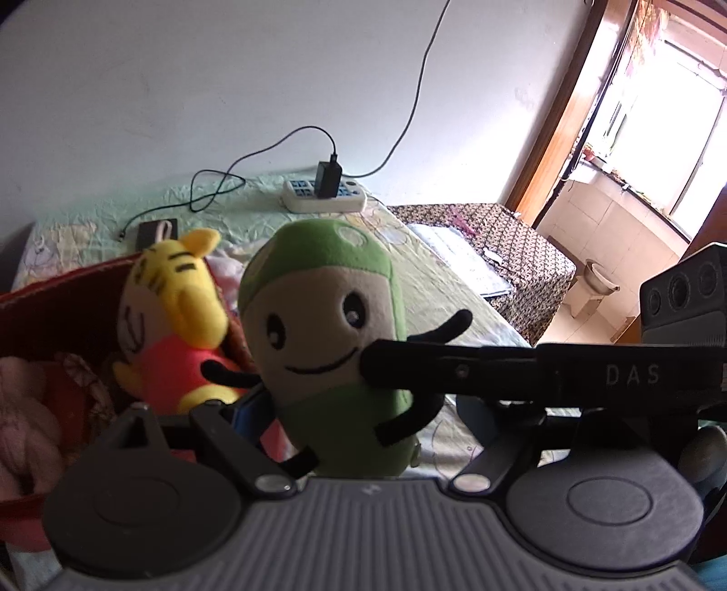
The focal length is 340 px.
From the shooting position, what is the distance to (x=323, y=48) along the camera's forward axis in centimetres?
56.3

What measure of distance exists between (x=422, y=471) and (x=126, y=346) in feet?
0.991

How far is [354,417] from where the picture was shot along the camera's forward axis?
0.120 m

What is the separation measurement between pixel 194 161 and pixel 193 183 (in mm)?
49

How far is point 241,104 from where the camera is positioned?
0.563 metres

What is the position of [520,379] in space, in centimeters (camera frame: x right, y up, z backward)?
(4.4, -2.3, -9.3)

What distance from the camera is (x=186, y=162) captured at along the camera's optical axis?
0.575 m

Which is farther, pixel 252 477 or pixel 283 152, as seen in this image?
pixel 283 152

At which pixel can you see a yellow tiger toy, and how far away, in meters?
(173,309), 0.201 meters

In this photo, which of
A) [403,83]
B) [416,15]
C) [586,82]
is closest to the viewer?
[416,15]

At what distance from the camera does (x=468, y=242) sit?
101.2cm

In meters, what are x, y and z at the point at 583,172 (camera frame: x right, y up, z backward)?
(1.311, 0.818, -1.721)

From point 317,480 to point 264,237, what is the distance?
1.741ft

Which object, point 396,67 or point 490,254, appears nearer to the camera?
point 396,67

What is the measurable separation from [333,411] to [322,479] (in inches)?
2.33

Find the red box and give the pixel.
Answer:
[59,290]

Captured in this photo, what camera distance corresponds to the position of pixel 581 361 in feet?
0.267

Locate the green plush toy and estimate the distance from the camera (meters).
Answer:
(326, 336), 0.125 meters

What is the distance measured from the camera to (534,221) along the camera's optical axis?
1611 mm

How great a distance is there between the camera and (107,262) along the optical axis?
23.2cm
